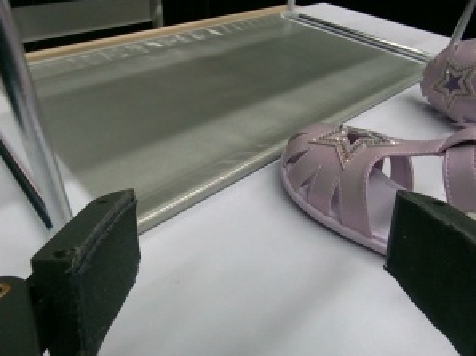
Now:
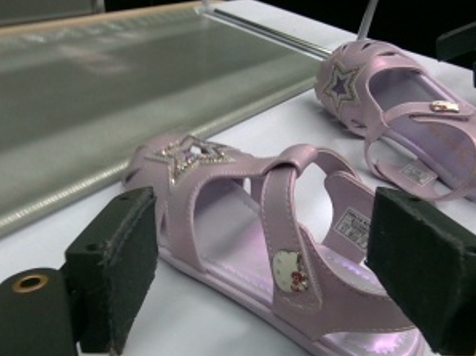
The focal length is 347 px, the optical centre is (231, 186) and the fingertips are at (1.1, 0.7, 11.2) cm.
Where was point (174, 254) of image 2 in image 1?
[343, 223]
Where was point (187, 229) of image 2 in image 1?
[362, 199]
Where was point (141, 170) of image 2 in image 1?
[308, 152]
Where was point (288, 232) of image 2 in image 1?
out of view
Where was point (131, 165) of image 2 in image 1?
[291, 149]
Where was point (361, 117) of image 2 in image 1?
out of view
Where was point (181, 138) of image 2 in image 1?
[338, 125]
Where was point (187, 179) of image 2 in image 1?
[359, 158]
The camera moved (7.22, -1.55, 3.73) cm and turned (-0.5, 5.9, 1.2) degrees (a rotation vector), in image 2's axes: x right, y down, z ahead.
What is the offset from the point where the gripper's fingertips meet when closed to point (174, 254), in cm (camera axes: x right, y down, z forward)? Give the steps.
In image 1: (343, 223)
Lens distortion: small
Corrected for the turn = (343, 223) rotated by (0.5, -5.9, -1.2) degrees = (305, 217)
Shift in x = 305 − 174 = 131 px
Pixels from centre = 305 − 231 = 74 px
Depth = (focal length × move right − pixels from centre × move ahead) / shift = (347 × 7.22 − 74 × 3.73) / 131 = (2505.34 − 276.02) / 131 = 2229.32 / 131 = 17.0 cm
Right of the camera = (x − centre x) × depth / focal length = (174 − 231) × 17.0 / 347 = -2.8 cm
Down from the camera = (y − centre y) × depth / focal length = (254 − 186) × 17.0 / 347 = 3.3 cm
From the fingertips = (right, down, depth) − fingertips = (-2.8, 3.3, 17.0) − (1.1, 0.7, 11.2) = (-3.9, 2.6, 5.8) cm
Between the fingers? no
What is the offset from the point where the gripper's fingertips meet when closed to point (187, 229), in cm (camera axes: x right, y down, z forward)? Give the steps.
In image 1: (362, 199)
Lens distortion: small
Corrected for the turn = (362, 199) rotated by (0.5, -5.9, -1.2) degrees = (323, 193)
Shift in x = 323 − 187 = 136 px
Pixels from centre = 323 − 231 = 92 px
Depth = (focal length × move right − pixels from centre × move ahead) / shift = (347 × 7.22 − 92 × 3.73) / 136 = (2505.34 − 343.16) / 136 = 2162.18 / 136 = 15.9 cm
Right of the camera = (x − centre x) × depth / focal length = (187 − 231) × 15.9 / 347 = -2.0 cm
Down from the camera = (y − centre y) × depth / focal length = (229 − 186) × 15.9 / 347 = 2.0 cm
From the fingertips = (right, down, depth) − fingertips = (-2.0, 2.0, 15.9) − (1.1, 0.7, 11.2) = (-3.1, 1.3, 4.7) cm
Between the fingers? no
